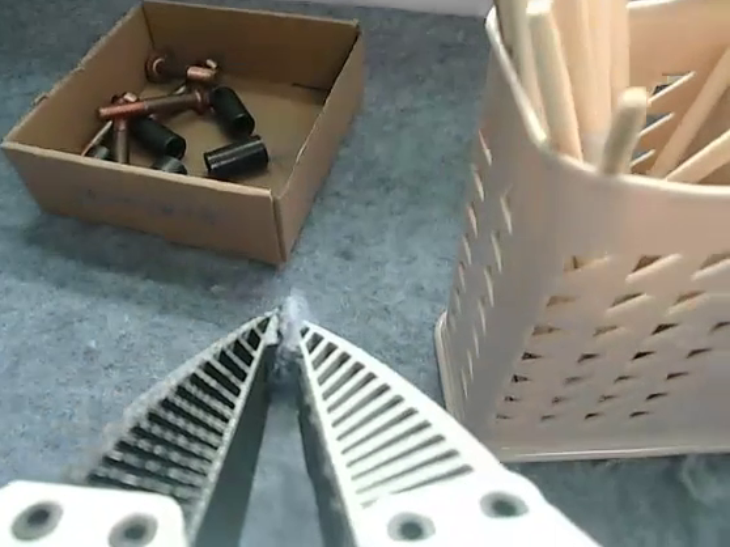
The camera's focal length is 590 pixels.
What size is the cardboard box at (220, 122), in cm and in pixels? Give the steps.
Physical size: about 16.0 cm
Endpoints: (56, 86), (337, 148)
Apparent size = sqrt((337 - 56)^2 + (148 - 86)^2) = 288 px
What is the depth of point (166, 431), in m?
0.093
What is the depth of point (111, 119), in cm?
34.8
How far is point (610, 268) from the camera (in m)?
0.136
